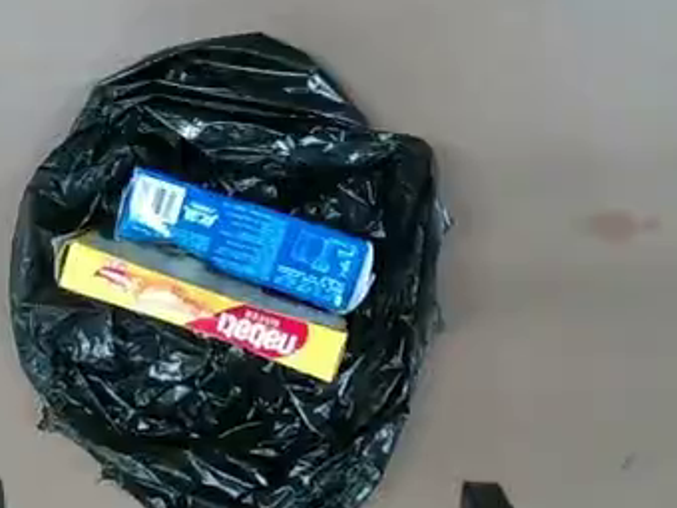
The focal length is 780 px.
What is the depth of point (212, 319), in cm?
52.3
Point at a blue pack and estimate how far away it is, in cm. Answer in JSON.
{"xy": [317, 263], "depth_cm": 55.3}
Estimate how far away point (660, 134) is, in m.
0.593
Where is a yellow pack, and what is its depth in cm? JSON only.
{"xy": [122, 273], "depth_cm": 51.9}
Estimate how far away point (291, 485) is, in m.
0.588
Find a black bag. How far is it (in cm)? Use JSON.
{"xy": [231, 443], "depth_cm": 62.4}
